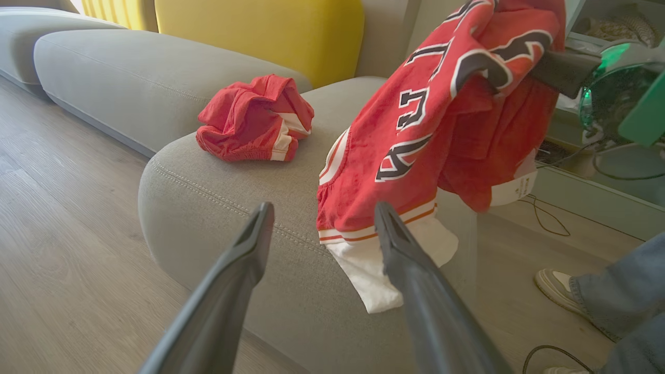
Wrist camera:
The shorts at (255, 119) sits 38 cm from the camera.
